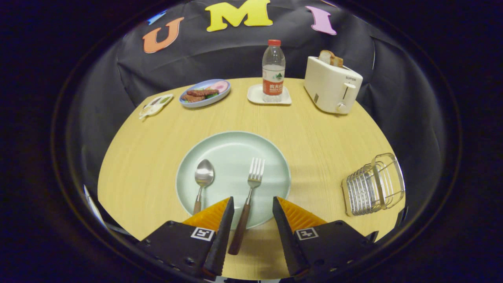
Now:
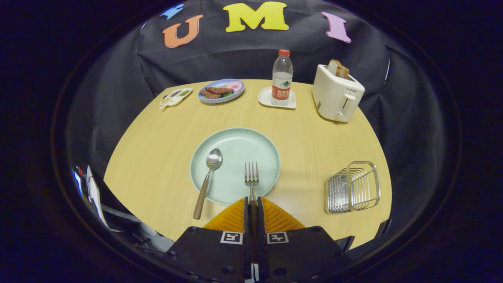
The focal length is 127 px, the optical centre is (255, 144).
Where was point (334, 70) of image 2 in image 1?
[328, 61]
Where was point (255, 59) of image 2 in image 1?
[238, 57]
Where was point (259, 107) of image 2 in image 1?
[250, 106]
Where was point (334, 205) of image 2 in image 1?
[356, 207]
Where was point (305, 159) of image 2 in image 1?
[315, 161]
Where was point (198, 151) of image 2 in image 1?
[184, 164]
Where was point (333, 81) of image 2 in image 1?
[330, 70]
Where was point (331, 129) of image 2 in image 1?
[333, 122]
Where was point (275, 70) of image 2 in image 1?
[265, 63]
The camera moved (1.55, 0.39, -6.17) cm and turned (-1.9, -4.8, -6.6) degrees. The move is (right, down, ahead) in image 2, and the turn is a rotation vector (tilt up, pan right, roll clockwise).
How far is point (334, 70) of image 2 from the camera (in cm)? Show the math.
In image 1: (328, 61)
Lens distortion: too large to triangulate
Estimated depth ≈ 28.5 cm
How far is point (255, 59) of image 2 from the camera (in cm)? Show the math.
In image 1: (238, 57)
Lens distortion: too large to triangulate
Estimated depth ≈ 56.1 cm
